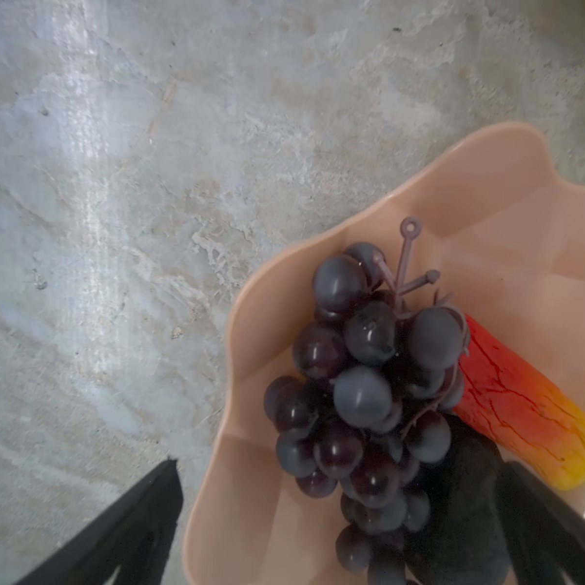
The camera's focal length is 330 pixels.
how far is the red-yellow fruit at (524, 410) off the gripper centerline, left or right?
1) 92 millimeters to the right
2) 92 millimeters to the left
1
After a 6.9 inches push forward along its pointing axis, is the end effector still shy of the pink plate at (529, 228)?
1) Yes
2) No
2
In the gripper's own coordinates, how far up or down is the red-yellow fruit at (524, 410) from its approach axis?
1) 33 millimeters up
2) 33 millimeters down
2
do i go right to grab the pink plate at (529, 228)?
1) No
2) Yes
2
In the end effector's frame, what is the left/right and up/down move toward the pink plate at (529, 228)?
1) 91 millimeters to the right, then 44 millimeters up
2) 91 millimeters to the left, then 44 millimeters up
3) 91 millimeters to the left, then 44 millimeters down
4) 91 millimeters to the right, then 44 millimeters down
1
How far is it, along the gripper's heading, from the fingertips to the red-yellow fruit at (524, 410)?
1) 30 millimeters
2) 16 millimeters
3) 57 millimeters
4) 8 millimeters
3
